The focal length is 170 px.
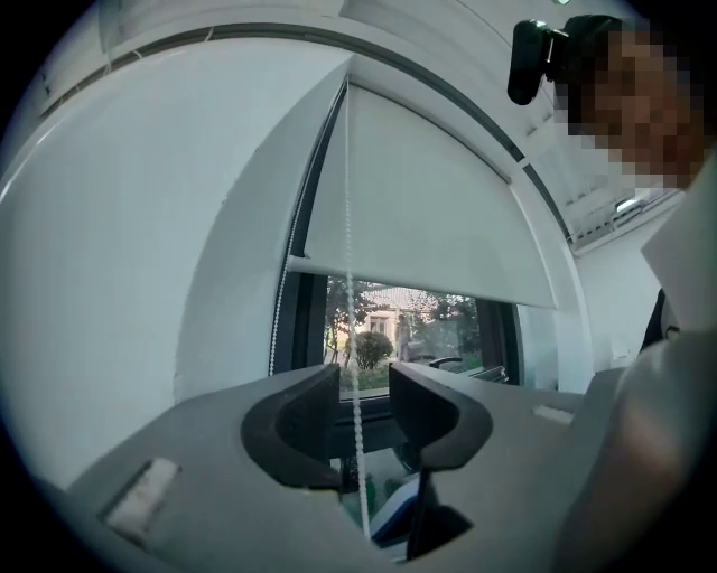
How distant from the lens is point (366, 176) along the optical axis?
0.352 m

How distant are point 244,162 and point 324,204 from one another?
0.798ft

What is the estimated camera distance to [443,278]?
33.8 centimetres

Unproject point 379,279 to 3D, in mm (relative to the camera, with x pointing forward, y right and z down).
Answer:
(288, 33, -7)

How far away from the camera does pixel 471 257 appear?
39.5 cm

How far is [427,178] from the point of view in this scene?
0.430 meters

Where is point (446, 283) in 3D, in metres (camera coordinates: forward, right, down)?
(0.337, 0.184, 0.001)

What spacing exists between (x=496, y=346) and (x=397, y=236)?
57.8cm

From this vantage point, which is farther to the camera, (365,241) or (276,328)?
(365,241)

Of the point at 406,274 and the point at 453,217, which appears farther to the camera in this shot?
the point at 453,217

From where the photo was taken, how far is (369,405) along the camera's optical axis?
0.292 m

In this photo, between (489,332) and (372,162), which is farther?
(489,332)

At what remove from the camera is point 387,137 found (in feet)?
1.439

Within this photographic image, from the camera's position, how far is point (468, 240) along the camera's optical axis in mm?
413

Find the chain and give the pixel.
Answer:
(352, 347)

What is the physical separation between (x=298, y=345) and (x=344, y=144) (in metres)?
0.481

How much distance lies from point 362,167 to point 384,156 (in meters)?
0.104

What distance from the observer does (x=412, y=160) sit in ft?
1.432
